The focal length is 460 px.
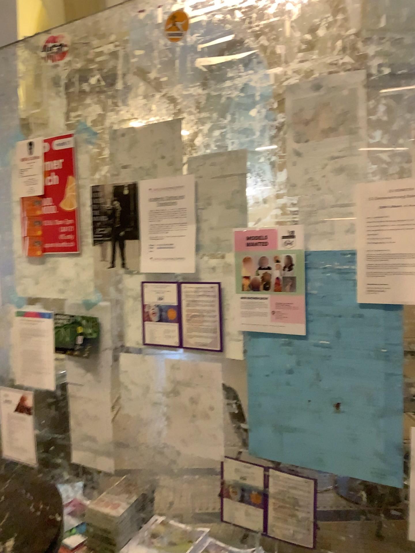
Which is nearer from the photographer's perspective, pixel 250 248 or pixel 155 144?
pixel 250 248

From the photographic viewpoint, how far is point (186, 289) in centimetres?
142

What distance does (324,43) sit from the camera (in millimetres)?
1194

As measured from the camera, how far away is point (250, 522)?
4.56 feet

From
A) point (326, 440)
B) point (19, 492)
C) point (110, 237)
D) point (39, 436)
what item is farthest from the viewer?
point (39, 436)

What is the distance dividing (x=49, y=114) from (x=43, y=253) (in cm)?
51

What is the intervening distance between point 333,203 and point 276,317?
1.12 feet

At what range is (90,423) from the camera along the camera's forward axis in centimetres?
169

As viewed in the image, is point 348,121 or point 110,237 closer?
point 348,121

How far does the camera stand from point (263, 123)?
1.29 m

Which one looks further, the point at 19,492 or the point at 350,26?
the point at 350,26

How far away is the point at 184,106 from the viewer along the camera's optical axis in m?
1.42

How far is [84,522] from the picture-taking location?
1.82 meters

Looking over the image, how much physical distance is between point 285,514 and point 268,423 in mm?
263

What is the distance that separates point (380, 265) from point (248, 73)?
2.12ft

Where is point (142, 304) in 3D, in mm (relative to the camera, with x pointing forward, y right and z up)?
(1509, -210, -112)

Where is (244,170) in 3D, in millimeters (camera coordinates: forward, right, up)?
(1330, 109, 288)

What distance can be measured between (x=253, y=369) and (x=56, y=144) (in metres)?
1.06

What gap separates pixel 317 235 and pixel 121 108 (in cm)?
79

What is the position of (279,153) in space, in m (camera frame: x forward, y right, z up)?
(1.27, 0.20, 0.32)

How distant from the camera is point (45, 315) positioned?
176cm

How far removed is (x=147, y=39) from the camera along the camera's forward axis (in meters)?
1.46

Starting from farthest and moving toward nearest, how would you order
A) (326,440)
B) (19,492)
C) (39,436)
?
(39,436) > (326,440) > (19,492)
